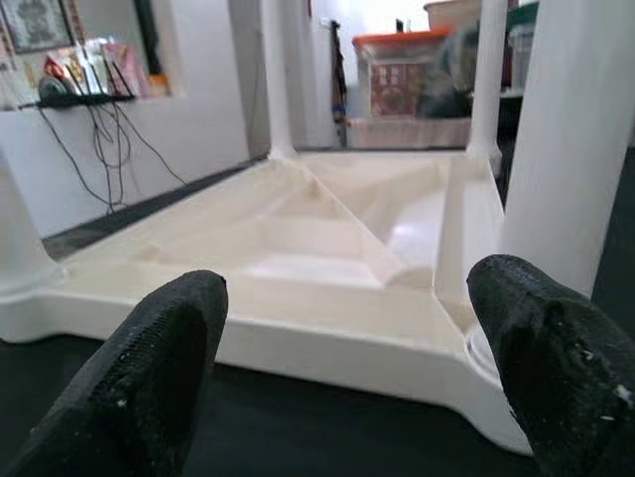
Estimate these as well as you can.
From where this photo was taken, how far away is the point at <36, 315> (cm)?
Approx. 27.8 cm

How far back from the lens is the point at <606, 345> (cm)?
Approx. 6.2 cm

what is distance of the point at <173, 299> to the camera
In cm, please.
Approx. 7.8 cm

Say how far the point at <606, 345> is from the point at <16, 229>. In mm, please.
Approx. 336 mm

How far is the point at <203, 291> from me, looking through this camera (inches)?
Approx. 3.4 in

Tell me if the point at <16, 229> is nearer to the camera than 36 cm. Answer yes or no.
Yes

